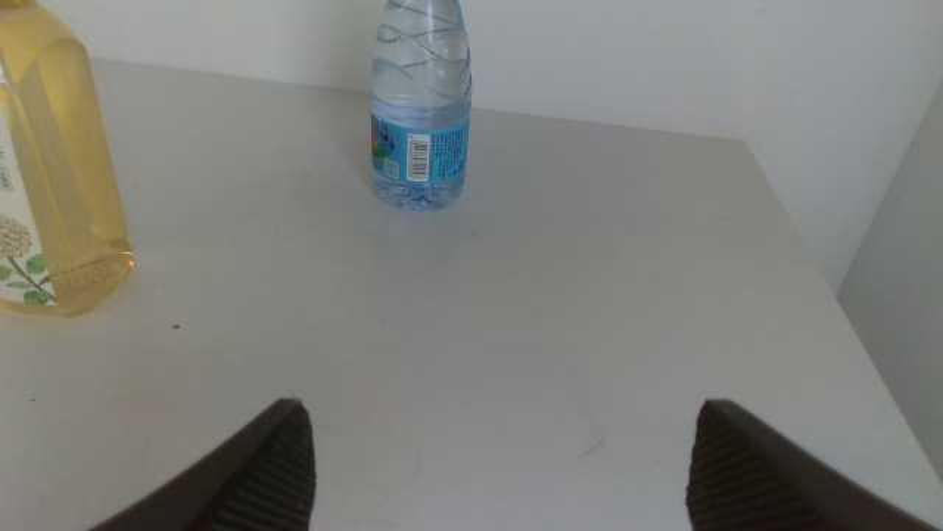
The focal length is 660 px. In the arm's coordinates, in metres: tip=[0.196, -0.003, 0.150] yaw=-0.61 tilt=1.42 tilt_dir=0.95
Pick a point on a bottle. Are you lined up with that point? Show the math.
Bottle: pixel (420, 108)
Going straight down, the gripper lands: below the image
Error right in the image: about -0.036 m
Error up in the image: about 0.310 m
Image right, in the arm's axes = (cos(yaw), sin(yaw)) = (cos(-0.61), sin(-0.61)) = (0.820, -0.573)
Image up, in the arm's axes = (-sin(yaw), cos(yaw)) = (0.573, 0.820)
Move = error right * image right + error up * image up = -0.036 * (0.820, -0.573) + 0.310 * (0.573, 0.820) = (0.148, 0.275) m
Target = tip + move = (0.196, -0.003) + (0.148, 0.275) = (0.344, 0.272) m
Length of the move = sqrt(0.148^2 + 0.275^2) = 0.312 m
Lined up (within 0.02 m)? 0.312 >= 0.02, so no
